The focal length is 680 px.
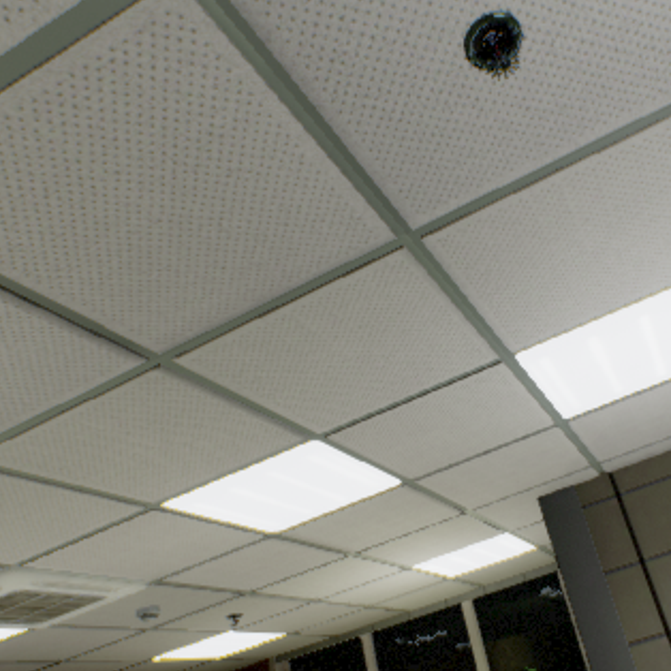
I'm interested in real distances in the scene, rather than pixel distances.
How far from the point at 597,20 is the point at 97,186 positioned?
4.24 ft

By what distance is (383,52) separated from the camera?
167cm

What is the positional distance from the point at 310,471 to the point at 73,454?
1.14 metres

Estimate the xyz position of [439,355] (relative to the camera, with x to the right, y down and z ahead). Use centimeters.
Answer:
(45, 9, 287)

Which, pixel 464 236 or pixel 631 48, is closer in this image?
pixel 631 48

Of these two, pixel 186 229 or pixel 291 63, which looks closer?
pixel 291 63

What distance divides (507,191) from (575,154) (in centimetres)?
23

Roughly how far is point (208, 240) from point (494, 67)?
94 cm

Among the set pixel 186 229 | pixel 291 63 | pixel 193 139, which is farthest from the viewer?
pixel 186 229

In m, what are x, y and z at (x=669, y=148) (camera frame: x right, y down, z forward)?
(1.03, -0.57, 2.03)

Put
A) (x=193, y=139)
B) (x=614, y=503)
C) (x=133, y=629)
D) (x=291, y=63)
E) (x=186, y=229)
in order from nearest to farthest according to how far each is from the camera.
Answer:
(x=291, y=63), (x=193, y=139), (x=186, y=229), (x=614, y=503), (x=133, y=629)

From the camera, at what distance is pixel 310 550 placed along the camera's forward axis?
193 inches

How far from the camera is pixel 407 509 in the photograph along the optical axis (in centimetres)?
453

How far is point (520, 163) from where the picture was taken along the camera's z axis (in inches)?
79.0

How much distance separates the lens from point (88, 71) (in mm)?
1648

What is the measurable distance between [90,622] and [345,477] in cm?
282

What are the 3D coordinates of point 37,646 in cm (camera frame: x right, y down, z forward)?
(-230, 249, 570)

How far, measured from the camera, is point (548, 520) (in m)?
4.75

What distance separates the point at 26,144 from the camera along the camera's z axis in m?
1.78

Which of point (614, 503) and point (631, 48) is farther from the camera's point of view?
point (614, 503)

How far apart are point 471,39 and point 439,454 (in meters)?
2.55

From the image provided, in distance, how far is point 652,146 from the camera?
2.01m

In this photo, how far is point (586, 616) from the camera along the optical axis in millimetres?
4335
